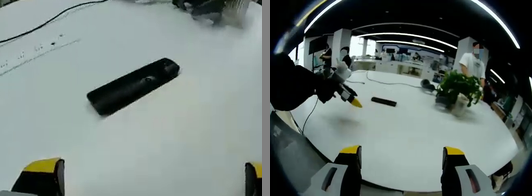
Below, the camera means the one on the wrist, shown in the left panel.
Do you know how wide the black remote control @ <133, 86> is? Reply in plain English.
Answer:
That'd be about 4.0 centimetres.
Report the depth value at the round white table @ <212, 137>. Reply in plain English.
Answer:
Estimated at 20.3 centimetres.
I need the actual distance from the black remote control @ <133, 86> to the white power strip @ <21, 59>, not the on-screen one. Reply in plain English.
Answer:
About 23.5 centimetres, straight-line.
